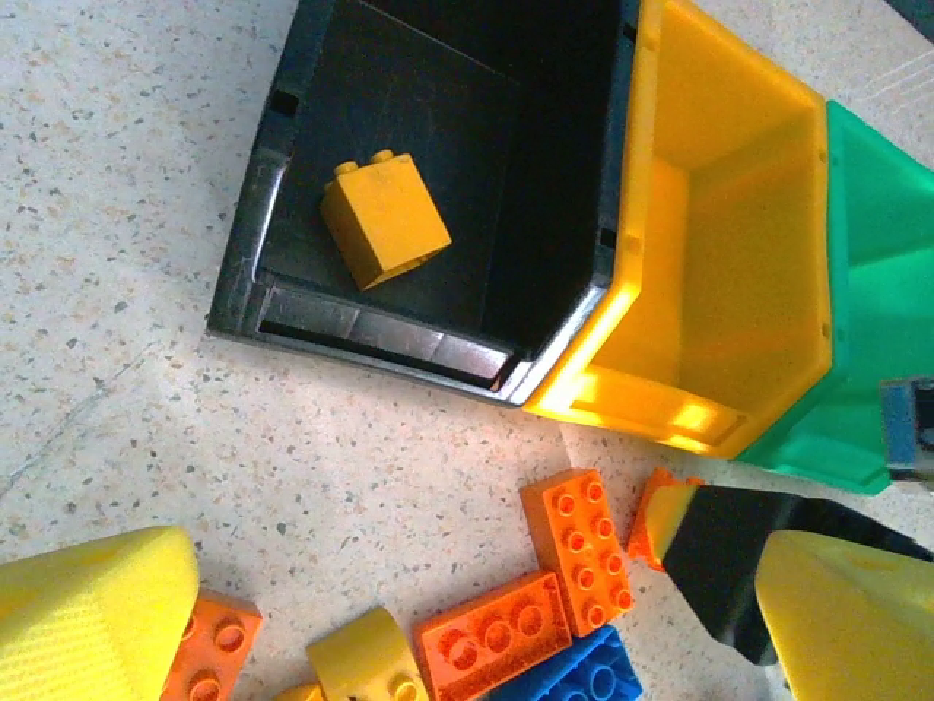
**Question:** How far are you from the black bin located at x=438, y=348? Measure from the fingertips. Measure in centimeters. Just the number.
**Answer:** 11.9

